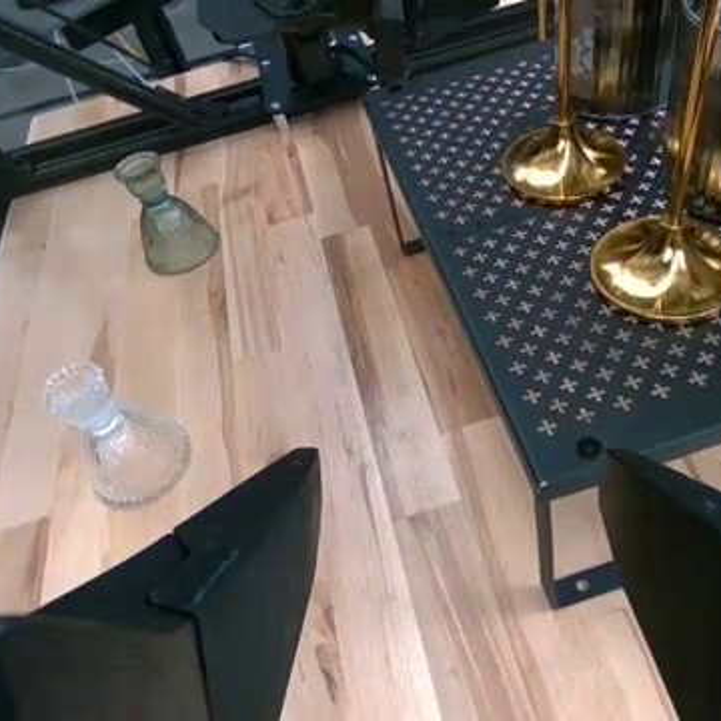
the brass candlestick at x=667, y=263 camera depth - 280 millimeters
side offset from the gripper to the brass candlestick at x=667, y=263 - right by 100 millimeters
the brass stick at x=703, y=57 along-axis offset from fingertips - 152 millimeters
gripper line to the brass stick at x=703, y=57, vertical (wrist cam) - up by 77 millimeters
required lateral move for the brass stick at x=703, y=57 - right
